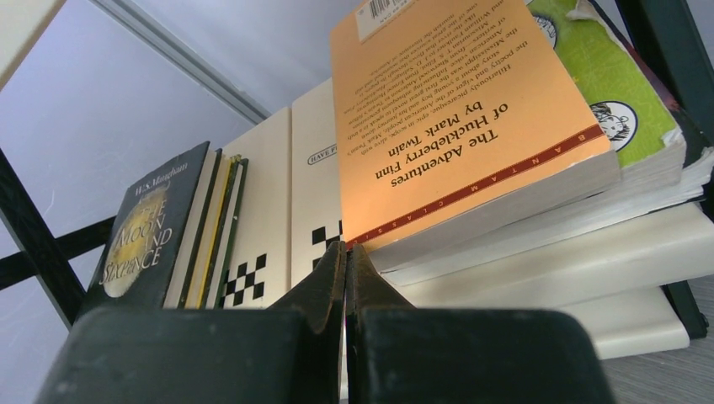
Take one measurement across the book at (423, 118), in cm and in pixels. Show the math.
Real span: about 10.8 cm
Endpoints: (337, 150), (564, 67)
Span in pixels = sqrt((564 - 337)^2 + (150 - 67)^2) = 242 px
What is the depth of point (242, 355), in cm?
3.1
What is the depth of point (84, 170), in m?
0.536
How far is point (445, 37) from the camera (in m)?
0.177
